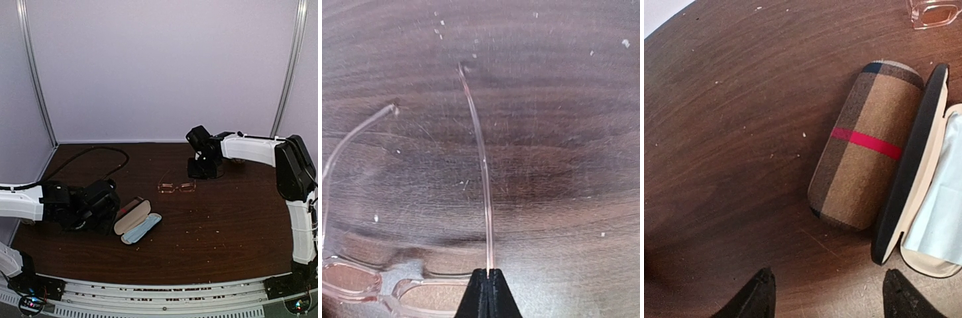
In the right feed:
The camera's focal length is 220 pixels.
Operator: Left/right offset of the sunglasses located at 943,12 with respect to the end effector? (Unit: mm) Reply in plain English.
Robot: The TCP must translate sideways to align with the sunglasses located at 943,12, by 151 millimeters to the right.
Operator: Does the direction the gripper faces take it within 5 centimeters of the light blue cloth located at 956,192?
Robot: no
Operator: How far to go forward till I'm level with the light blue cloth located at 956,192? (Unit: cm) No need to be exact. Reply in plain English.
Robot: Only counting the approach direction, the light blue cloth located at 956,192 is forward of the fingertip plane by 9 centimeters.
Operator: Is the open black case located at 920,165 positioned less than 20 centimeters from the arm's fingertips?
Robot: yes
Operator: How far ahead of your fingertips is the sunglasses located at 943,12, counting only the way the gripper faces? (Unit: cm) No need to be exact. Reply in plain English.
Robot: Along where the gripper points, the separation between its tips and the sunglasses located at 943,12 is 22 centimeters.
